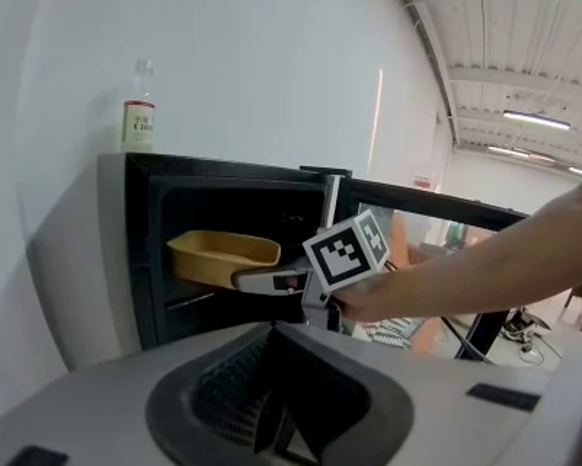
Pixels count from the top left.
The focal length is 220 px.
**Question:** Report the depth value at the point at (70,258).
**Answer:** It's 14.6 in away.

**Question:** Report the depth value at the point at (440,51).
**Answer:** It's 73.2 in away.

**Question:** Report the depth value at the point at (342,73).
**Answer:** It's 36.4 in away.

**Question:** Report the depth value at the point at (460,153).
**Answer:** It's 170.2 in away.

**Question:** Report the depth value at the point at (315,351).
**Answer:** It's 3.1 in away.

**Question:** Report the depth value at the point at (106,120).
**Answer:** It's 13.9 in away.

